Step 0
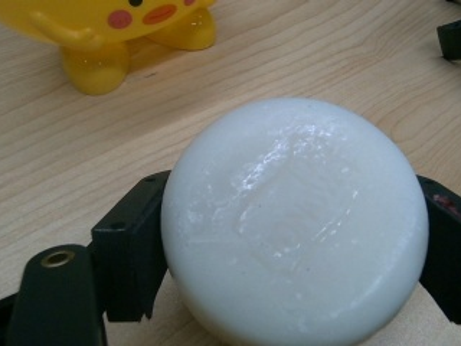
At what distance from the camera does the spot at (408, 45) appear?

20.0 cm

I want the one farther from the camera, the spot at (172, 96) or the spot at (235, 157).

the spot at (172, 96)

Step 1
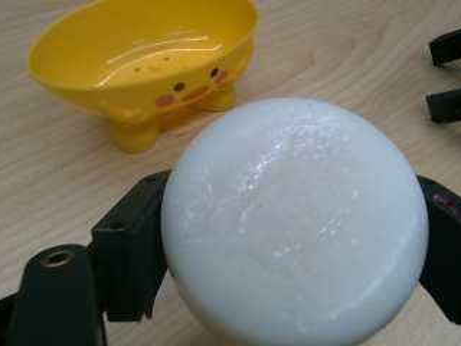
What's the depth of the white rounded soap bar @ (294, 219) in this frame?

6.9 cm

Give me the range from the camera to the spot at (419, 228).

6.9 cm

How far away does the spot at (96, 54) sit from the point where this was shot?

18.4 cm

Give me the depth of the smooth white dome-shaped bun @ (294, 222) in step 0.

6.9 cm

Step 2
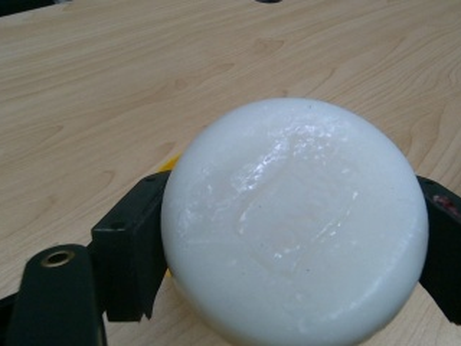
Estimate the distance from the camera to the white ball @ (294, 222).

6.9 cm

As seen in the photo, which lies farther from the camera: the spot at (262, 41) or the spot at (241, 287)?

the spot at (262, 41)

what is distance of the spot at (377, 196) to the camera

7.1 cm

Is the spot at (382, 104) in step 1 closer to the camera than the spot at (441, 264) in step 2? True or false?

false

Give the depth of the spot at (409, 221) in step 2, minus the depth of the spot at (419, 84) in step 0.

-11.3 cm

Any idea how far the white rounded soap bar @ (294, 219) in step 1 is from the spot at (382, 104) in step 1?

20.2 cm

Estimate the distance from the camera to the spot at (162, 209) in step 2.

7.9 cm

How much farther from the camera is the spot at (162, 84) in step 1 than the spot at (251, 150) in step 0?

7.5 cm

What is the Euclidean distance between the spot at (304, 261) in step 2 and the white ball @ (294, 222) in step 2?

0.9 cm

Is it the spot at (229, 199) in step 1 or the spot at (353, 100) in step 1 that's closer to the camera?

the spot at (229, 199) in step 1

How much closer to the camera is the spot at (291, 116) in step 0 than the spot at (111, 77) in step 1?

11.1 cm

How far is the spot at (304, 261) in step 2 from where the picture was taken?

6.6 cm

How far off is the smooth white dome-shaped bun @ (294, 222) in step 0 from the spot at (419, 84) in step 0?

16.5 cm

